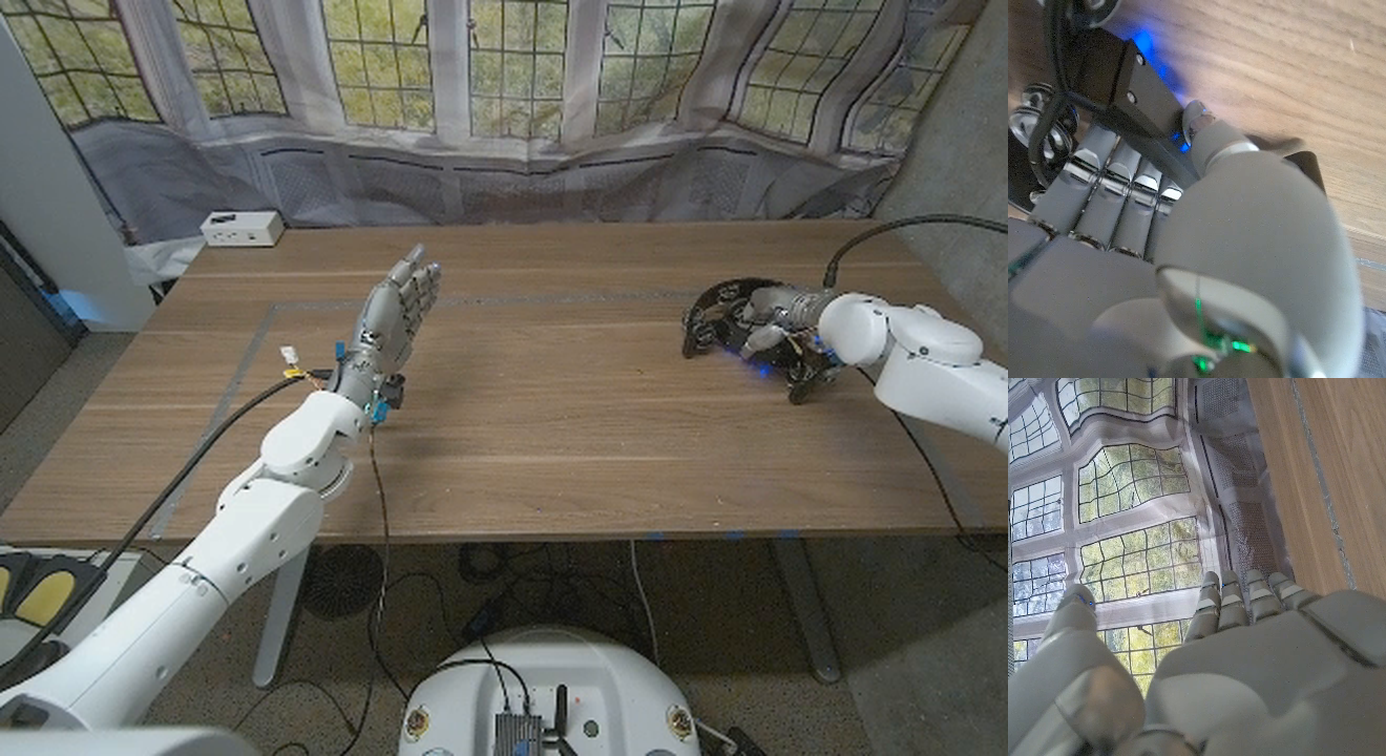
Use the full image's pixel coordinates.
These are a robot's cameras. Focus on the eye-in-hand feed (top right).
Am I right that pixel <1141, 23> is closer to the camera than pixel <1244, 128>, or not?
yes
From the camera's point of view, which is nearer: pixel <1381, 117> or pixel <1192, 25>?
pixel <1192, 25>
Compute the depth of pixel <1279, 23> in camera coordinates. I need it in inches.
about 4.8 inches
Is it the case that pixel <1331, 123> is closer to the camera than pixel <1123, 33>?
no
Please estimate how far pixel <1123, 33> lies from pixel <1279, 23>. I need it in inches.
about 3.0 inches
How far are pixel <1141, 23> and pixel <1381, 117> from each other? I need it in inches.
about 5.8 inches
